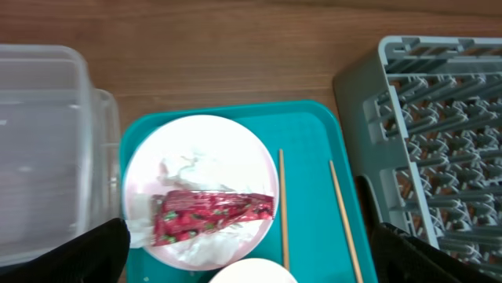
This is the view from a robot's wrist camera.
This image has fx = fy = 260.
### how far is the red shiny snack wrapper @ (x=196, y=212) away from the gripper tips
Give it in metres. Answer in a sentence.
The gap from the gripper tips to the red shiny snack wrapper @ (x=196, y=212) is around 0.189 metres.

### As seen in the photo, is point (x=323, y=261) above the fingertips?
No.

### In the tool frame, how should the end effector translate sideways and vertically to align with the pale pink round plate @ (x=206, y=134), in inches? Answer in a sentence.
The alignment correction needed for the pale pink round plate @ (x=206, y=134) in the gripper's frame is 2.4 inches to the left and 2.7 inches down.

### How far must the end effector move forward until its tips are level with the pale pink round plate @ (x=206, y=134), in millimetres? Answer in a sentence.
Along the tool axis, the pale pink round plate @ (x=206, y=134) sits beyond the tool tip by 239 millimetres.

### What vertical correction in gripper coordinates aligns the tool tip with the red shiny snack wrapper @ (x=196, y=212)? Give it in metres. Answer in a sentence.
The up/down offset of the red shiny snack wrapper @ (x=196, y=212) from the tool axis, in the tool frame, is 0.114 metres down.

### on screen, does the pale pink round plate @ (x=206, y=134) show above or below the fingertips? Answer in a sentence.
The pale pink round plate @ (x=206, y=134) appears above the fingertips in the picture.

